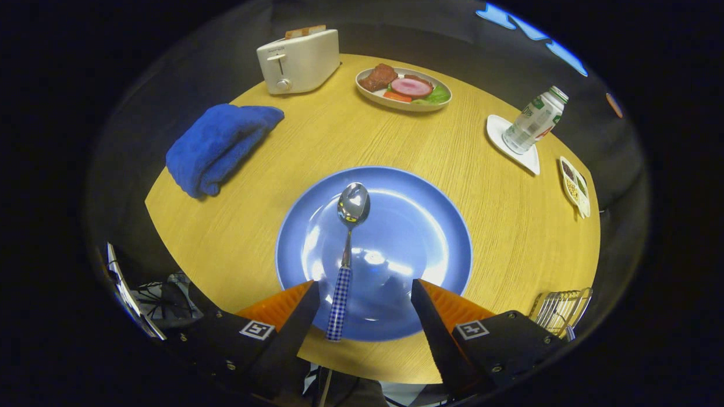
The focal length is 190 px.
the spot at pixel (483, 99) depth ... 13.1in
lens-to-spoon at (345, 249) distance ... 7.0in
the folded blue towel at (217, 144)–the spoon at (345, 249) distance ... 8.4in
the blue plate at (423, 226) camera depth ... 7.4in
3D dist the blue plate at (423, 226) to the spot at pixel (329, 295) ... 5.0in
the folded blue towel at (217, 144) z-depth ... 6.6in
